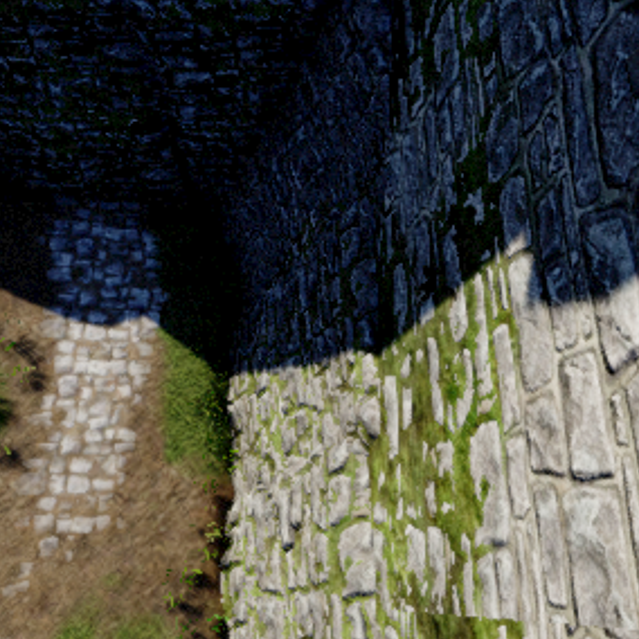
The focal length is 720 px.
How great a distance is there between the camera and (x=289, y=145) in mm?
13126

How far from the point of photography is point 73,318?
15043mm

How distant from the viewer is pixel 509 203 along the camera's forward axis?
659 cm

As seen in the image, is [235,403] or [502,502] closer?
[502,502]

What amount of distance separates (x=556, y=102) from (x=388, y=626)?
6734 mm

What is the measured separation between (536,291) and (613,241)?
115 cm

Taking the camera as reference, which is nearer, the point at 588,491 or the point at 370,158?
the point at 588,491

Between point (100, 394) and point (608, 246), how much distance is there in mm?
11575

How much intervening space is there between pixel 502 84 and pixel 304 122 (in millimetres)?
6278

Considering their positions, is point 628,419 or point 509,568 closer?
point 628,419

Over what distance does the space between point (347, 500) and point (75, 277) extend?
7732 millimetres

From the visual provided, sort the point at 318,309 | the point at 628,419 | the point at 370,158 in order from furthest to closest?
the point at 318,309 → the point at 370,158 → the point at 628,419

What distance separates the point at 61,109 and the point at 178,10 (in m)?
3.35

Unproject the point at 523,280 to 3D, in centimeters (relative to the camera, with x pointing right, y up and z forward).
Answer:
(186, 36, 629)

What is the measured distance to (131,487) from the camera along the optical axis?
14384mm

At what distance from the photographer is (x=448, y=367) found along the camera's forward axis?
7837 mm

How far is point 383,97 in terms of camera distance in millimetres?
10442

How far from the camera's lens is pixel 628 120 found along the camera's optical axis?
190 inches

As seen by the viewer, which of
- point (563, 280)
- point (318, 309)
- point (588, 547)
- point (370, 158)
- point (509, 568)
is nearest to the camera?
point (588, 547)

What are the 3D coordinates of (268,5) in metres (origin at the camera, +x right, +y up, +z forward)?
(-0.75, 5.00, 11.38)

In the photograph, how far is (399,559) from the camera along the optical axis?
9060mm

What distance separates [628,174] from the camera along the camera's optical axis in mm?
4805

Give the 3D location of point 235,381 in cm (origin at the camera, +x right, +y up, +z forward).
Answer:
(-148, -113, 1487)
